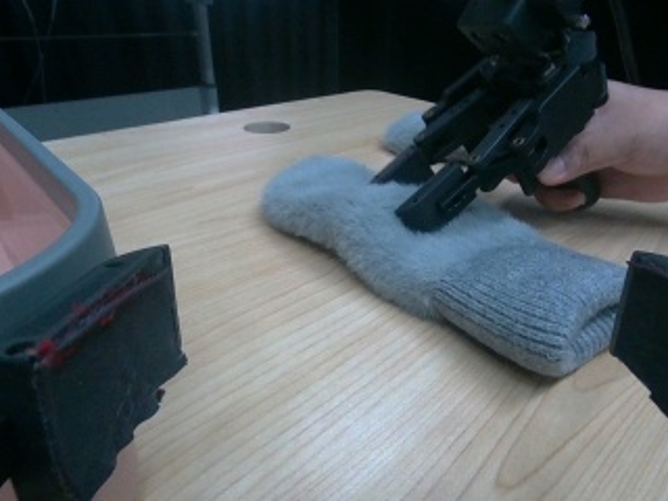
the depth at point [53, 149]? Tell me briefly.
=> About 41.9 centimeters from the camera.
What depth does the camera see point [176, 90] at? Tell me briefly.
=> I'd say 153.4 centimeters.
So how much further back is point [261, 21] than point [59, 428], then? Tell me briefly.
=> I'd say 138.8 centimeters.
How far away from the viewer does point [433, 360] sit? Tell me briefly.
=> Point [433, 360] sits about 18.8 centimeters away.
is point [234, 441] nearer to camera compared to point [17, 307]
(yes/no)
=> No.
